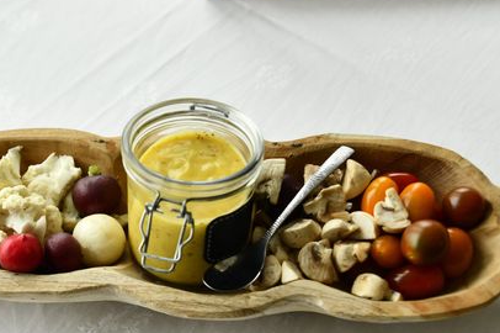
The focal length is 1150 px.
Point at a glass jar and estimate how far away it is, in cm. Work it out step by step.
Position in the image: (189, 205)
Edge pixels: (179, 281), (198, 99)
Apparent size = sqrt((198 - 179)^2 + (281 - 99)^2) = 183 px
Real size: about 12.1 cm
Depth = focal length * real size / apparent size = 1150 * 12.1 / 183 = 76.0 cm
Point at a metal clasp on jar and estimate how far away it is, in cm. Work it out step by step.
Position in the image: (180, 238)
Edge pixels: (158, 273), (171, 200)
Apparent size = sqrt((171 - 158)^2 + (273 - 200)^2) = 74 px
Real size: about 4.8 cm
Depth = focal length * real size / apparent size = 1150 * 4.8 / 74 = 74.6 cm
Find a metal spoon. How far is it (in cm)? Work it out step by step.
Position in the image: (259, 249)
Edge pixels: (217, 290), (347, 147)
Apparent size = sqrt((347 - 217)^2 + (290 - 147)^2) = 193 px
Real size: about 12.9 cm
Depth = focal length * real size / apparent size = 1150 * 12.9 / 193 = 76.9 cm
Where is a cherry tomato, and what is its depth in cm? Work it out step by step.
Position in the image: (416, 281)
Edge pixels: (388, 280), (443, 281)
Apparent size = sqrt((443 - 388)^2 + (281 - 280)^2) = 55 px
Real size: about 3.6 cm
Depth = focal length * real size / apparent size = 1150 * 3.6 / 55 = 75.3 cm
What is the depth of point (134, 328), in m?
0.808
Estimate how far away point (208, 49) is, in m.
0.995
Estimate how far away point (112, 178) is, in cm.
81.8
